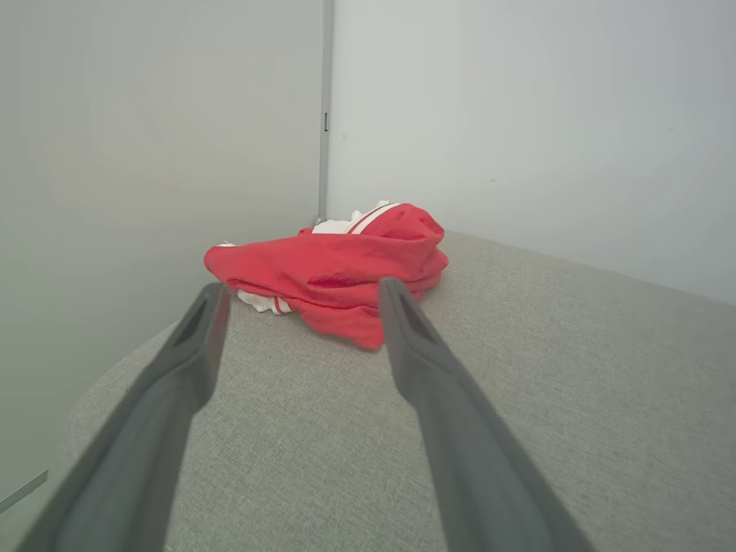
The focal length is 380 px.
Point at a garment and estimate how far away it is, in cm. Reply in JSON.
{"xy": [312, 273], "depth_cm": 31.7}
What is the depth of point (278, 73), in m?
0.636
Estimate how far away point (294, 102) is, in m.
0.687
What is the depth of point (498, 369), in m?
0.287
